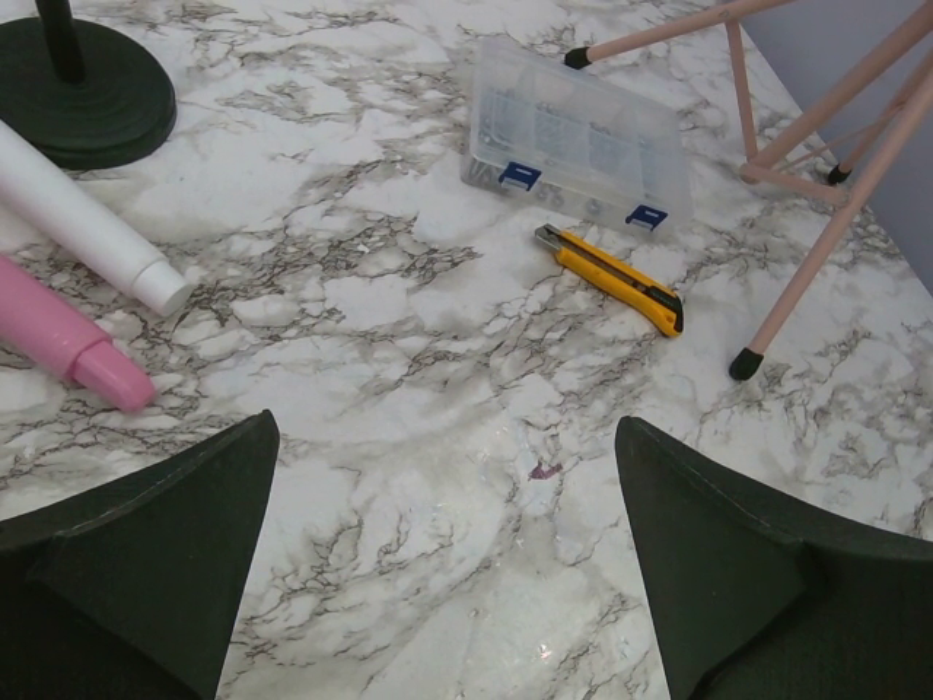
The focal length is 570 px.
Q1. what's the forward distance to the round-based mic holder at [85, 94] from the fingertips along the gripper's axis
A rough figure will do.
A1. 27 centimetres from the fingertips.

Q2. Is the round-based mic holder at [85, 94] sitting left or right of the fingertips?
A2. Pretty sure it's left.

